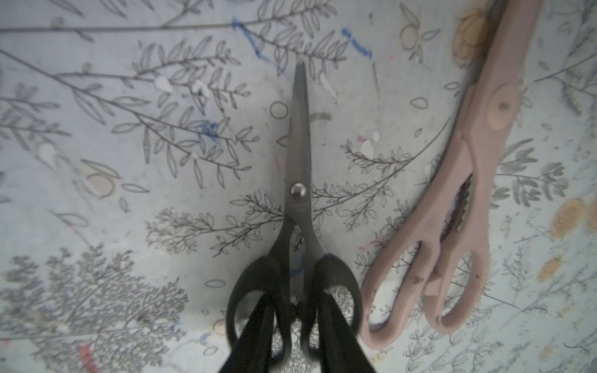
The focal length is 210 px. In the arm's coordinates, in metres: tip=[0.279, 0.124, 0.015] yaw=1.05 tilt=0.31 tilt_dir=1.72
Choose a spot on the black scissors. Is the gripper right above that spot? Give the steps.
Black scissors: pixel (266, 277)
Going straight down, the gripper lands at: (296, 305)
Gap right in the image ≈ -0.013 m
Gap up in the image ≈ 0.019 m
Image right, in the arm's axes = (cos(yaw), sin(yaw)) = (cos(1.05), sin(1.05)) = (0.498, 0.867)
Image up, in the arm's axes = (-sin(yaw), cos(yaw)) = (-0.867, 0.498)
Move = gap right × image right + gap up × image up = -0.013 × (0.498, 0.867) + 0.019 × (-0.867, 0.498) = (-0.023, -0.002) m
Goal = tip + move = (0.279, 0.124) + (-0.023, -0.002) = (0.256, 0.122) m
Length of the move = √((-0.023)² + (-0.002)²) = 0.023 m
Lined up (within 0.02 m)? 0.023 ≥ 0.02, so no
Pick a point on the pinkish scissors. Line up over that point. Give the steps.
Pinkish scissors: pixel (492, 99)
Going straight down, the gripper lands at: (296, 305)
Gap right in the image ≈ 0.079 m
Gap up in the image ≈ 0.085 m
Image right, in the arm's axes = (cos(yaw), sin(yaw)) = (cos(1.05), sin(1.05)) = (0.498, 0.867)
Image up, in the arm's axes = (-sin(yaw), cos(yaw)) = (-0.867, 0.498)
Move = gap right × image right + gap up × image up = 0.079 × (0.498, 0.867) + 0.085 × (-0.867, 0.498) = (-0.034, 0.111) m
Goal = tip + move = (0.279, 0.124) + (-0.034, 0.111) = (0.245, 0.235) m
Length of the move = √((-0.034)² + 0.111²) = 0.116 m
Lined up before moving (within 0.02 m)? 0.116 ≥ 0.02, so no
